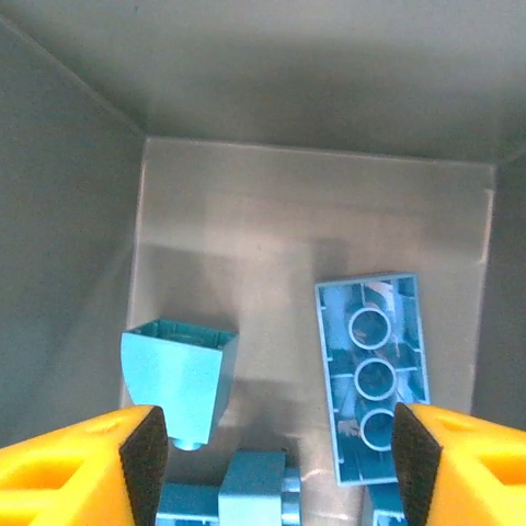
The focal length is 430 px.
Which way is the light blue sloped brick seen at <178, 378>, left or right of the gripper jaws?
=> Left
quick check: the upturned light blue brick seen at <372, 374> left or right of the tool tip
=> Right
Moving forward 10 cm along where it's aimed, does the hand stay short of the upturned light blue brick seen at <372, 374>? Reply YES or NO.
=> NO
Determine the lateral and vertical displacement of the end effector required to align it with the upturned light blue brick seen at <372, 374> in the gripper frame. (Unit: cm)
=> 3.1 cm right and 2.1 cm down
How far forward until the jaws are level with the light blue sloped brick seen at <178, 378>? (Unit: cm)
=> ~3.3 cm
